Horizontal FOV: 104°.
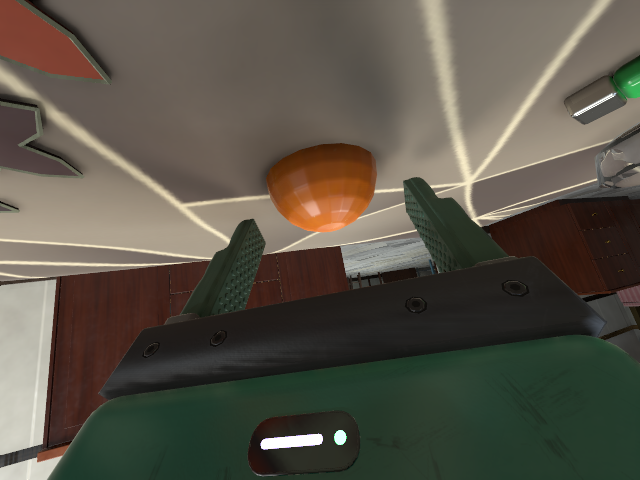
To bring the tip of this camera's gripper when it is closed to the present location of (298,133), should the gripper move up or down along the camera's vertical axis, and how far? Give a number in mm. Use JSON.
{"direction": "up", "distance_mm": 33}

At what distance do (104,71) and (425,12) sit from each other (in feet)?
0.308

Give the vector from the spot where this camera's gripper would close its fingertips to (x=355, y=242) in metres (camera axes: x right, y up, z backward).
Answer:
(0.040, -0.019, -0.166)

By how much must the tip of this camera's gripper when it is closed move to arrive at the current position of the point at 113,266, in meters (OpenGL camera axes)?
(-0.196, -0.040, -0.081)

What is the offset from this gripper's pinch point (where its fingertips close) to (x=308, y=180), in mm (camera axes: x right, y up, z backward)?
(-11, 14, 27)

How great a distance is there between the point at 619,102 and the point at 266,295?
4.649 feet

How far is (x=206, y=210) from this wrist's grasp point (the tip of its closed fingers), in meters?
0.087

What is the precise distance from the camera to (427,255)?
14.915ft

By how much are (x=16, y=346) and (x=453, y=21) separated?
2254mm

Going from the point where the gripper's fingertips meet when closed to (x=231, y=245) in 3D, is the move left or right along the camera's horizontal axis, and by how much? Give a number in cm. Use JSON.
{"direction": "left", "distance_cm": 5.2}

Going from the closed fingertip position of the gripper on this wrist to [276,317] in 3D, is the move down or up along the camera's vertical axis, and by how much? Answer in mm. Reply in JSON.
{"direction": "down", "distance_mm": 36}

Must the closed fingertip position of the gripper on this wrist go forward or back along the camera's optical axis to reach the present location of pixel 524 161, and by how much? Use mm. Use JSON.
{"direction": "forward", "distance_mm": 35}

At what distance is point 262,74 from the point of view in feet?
0.271

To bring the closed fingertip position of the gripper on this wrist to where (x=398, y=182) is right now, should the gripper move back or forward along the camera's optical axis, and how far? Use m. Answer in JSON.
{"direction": "forward", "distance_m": 0.032}

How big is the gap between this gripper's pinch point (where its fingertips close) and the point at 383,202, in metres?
0.086

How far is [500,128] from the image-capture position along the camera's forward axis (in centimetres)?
13.8

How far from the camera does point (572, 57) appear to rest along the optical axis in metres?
0.098

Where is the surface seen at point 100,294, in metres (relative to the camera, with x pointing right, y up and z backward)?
(-1.034, -0.257, -1.185)

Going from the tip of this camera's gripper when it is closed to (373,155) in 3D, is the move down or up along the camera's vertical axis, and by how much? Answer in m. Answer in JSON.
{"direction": "up", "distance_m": 0.032}

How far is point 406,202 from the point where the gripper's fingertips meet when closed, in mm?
45
